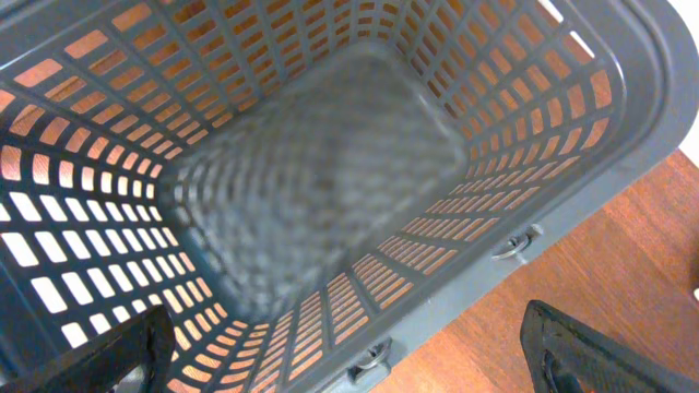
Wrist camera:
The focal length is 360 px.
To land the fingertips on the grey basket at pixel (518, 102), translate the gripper 16.0 cm to the right, 0.6 cm up and 27.2 cm forward.
